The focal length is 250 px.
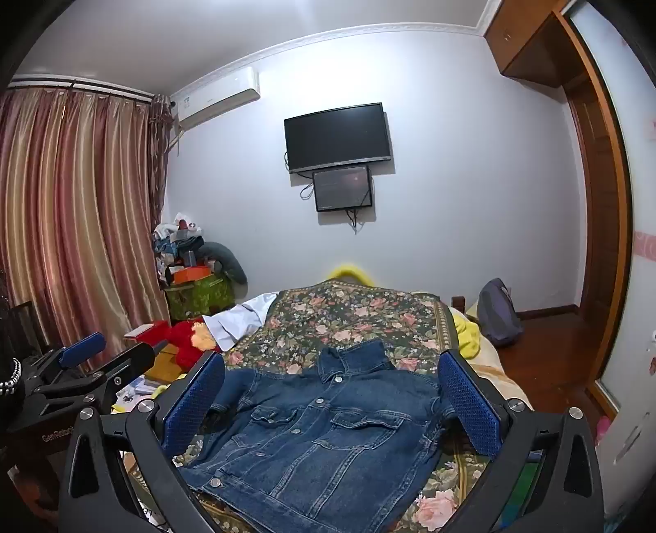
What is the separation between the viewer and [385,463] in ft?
0.877

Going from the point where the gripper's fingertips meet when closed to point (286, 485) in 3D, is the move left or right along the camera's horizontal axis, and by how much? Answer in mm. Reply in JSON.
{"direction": "left", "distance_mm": 59}

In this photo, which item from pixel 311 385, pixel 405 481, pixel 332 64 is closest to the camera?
pixel 405 481

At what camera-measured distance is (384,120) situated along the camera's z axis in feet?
4.855

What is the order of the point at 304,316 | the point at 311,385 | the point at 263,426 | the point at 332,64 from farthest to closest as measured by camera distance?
1. the point at 332,64
2. the point at 304,316
3. the point at 311,385
4. the point at 263,426

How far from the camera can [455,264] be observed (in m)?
1.696

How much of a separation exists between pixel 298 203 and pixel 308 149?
1.365ft

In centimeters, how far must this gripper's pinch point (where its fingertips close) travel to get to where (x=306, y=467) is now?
27.2

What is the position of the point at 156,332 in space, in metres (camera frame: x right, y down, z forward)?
(-0.984, 0.318, 1.150)

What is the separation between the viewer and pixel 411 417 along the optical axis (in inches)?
15.55

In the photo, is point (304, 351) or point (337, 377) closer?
point (337, 377)

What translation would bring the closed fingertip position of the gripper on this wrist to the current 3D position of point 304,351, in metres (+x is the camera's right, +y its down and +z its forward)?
(-0.083, 0.197, 0.628)

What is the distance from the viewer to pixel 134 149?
1.504 m

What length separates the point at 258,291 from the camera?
2063 millimetres

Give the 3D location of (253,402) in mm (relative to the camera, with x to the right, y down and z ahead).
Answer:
(-191, 313, 550)

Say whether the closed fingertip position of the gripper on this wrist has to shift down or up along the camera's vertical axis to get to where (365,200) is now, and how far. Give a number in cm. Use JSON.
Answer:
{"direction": "up", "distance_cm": 55.0}

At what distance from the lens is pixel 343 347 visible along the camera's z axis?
702mm

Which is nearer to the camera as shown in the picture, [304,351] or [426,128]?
[304,351]

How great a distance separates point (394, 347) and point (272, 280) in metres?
1.514

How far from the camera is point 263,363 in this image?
74.0 centimetres

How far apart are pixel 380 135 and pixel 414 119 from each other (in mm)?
319

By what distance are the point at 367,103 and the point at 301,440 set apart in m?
1.887

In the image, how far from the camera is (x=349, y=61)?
1452 mm

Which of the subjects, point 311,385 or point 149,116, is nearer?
point 311,385

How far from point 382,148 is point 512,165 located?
103.4 centimetres

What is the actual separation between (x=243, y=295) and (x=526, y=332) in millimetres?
2375

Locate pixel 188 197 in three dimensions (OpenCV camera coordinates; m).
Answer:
(-1.320, -0.727, 1.998)
